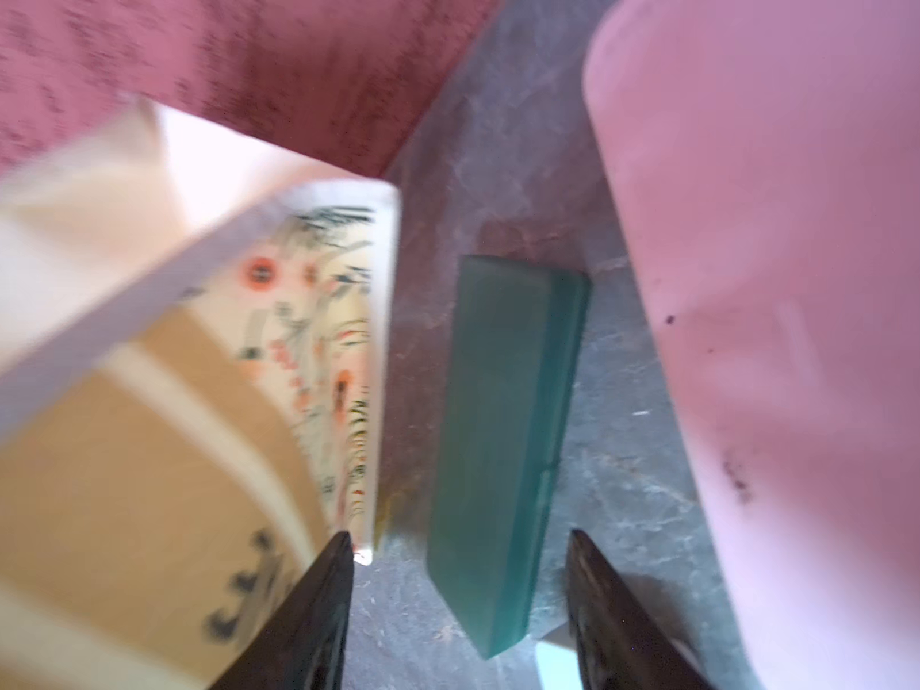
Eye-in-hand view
In the robot's wrist image, does the tool tip move up or down to aim at the pink case seen at x=833, y=299? Reply in plain English.
Answer: Head up to aim at the pink case seen at x=833, y=299.
need to line the fingers up with the pink case seen at x=833, y=299, which way, left or right? Reply in plain English.
Answer: Right, judging by the image.
Find the depth of the pink case seen at x=833, y=299. Report lengths in centimetres. Reply in plain English.
Answer: The camera is 8.7 cm from the pink case seen at x=833, y=299.
